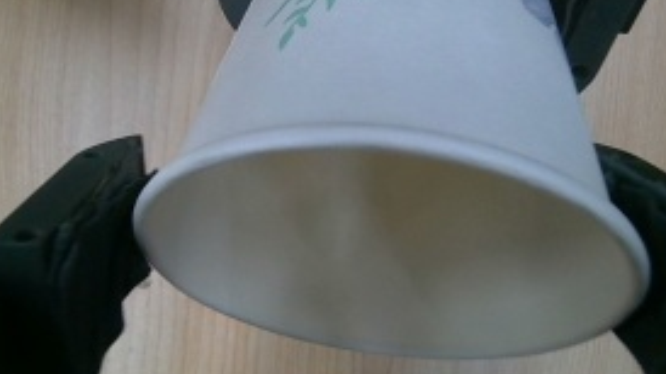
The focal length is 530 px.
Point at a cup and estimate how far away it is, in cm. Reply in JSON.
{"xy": [411, 52], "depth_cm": 5.9}
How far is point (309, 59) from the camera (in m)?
0.06
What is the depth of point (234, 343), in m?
0.21
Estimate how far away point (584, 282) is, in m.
0.07
